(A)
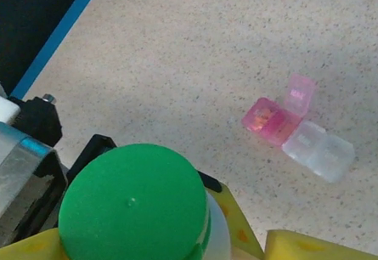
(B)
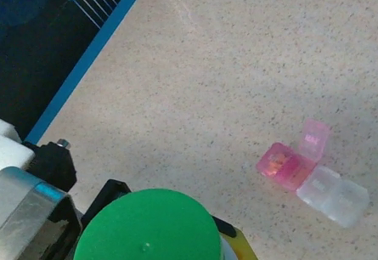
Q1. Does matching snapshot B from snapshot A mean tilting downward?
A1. no

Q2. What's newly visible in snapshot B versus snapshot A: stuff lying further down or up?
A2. up

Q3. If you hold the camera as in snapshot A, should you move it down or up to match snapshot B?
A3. up

